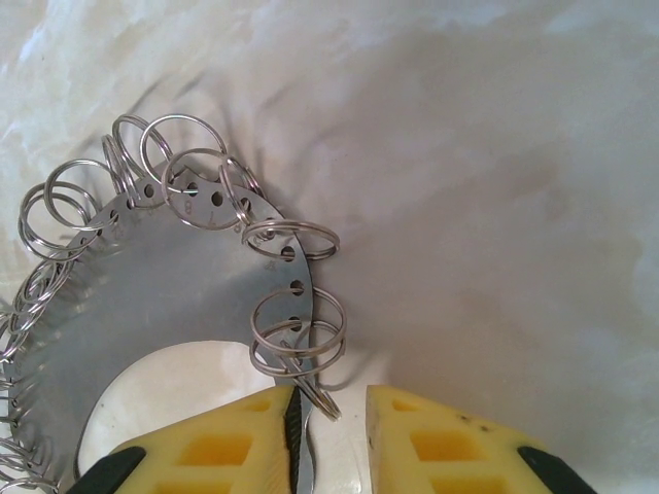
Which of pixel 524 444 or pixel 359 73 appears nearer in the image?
pixel 524 444

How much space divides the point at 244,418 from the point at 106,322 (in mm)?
97

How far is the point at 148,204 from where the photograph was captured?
129 mm

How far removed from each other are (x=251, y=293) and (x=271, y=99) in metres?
0.053

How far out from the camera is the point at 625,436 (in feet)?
0.257

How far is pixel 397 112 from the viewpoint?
0.091 meters

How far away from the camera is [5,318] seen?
6.90 inches

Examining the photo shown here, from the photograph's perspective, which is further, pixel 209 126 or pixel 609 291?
pixel 209 126

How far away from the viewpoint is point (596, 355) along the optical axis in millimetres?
79

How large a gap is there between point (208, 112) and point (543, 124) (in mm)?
86

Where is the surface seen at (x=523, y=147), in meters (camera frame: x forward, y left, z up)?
(0.081, -0.039, 0.021)

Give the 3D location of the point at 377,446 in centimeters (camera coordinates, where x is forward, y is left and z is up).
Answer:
(7.4, -0.9, -3.6)

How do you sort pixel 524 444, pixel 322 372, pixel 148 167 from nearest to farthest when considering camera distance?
pixel 524 444, pixel 322 372, pixel 148 167

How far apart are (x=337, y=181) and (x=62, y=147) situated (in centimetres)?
11.2

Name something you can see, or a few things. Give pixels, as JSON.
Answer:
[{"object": "keyring", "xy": [194, 226]}]

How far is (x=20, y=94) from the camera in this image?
154 millimetres

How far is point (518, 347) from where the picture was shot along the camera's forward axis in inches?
3.36

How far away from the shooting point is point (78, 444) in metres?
0.161
